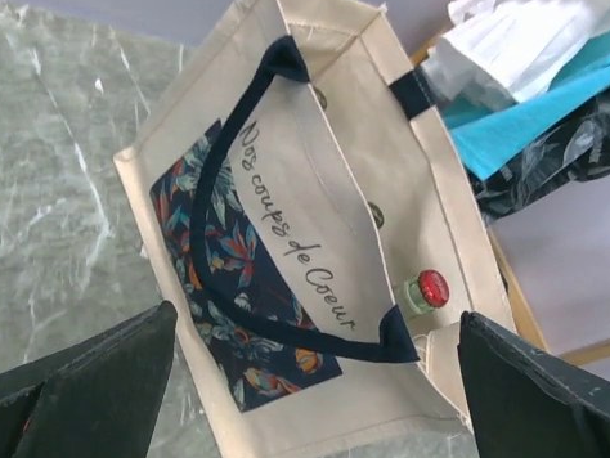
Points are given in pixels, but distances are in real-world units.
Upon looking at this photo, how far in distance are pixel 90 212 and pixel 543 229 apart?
2.283 ft

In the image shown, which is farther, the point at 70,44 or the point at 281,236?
the point at 70,44

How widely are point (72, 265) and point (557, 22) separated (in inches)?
19.70

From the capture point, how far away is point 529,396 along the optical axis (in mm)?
89

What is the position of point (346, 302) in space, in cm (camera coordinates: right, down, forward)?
(3.0, 5.3, 35.7)

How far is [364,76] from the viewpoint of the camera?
46.6cm

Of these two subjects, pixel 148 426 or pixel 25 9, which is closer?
pixel 148 426

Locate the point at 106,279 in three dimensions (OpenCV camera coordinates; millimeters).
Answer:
(-179, 46, 462)

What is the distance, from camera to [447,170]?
1.419 ft

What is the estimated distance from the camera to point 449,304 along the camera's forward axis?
16.05 inches

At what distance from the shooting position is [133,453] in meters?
0.119

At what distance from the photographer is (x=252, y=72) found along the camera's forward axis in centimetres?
38.1

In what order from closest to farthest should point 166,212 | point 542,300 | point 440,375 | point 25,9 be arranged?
point 440,375
point 166,212
point 25,9
point 542,300

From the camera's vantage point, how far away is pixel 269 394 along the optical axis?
434 millimetres

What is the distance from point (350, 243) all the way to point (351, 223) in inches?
0.63

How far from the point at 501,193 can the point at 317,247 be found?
26.1 cm

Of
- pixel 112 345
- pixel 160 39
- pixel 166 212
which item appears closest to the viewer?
pixel 112 345

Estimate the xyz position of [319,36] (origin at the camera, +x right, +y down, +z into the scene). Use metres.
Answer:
(0.013, -0.164, 0.439)

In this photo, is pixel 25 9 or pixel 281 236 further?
pixel 25 9

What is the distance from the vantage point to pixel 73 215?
47.2 cm

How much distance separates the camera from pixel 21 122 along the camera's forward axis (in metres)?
0.483

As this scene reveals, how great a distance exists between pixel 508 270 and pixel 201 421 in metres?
0.622

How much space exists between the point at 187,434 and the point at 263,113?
0.283 meters
